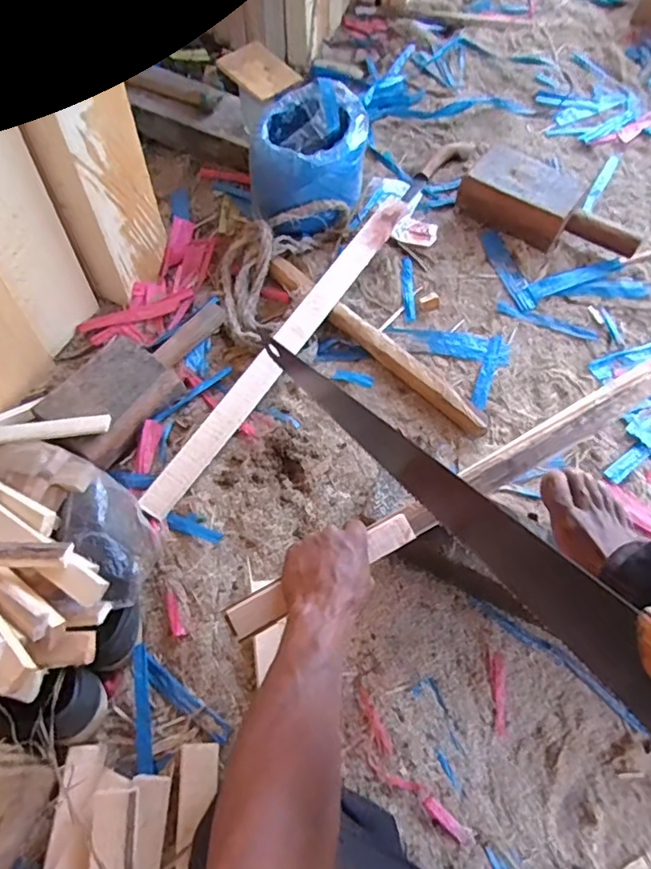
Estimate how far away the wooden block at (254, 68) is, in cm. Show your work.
Edge pixels: (216, 61), (302, 80)
Real span ≈ 14.4 cm
Span in pixels = sqrt((302 - 216)^2 + (80 - 61)^2) = 88 px
Focal length ≈ 560 px
Distance from the camera = focal length * real span / span in pixels = 560 * 14.4 / 88 = 91.6 cm
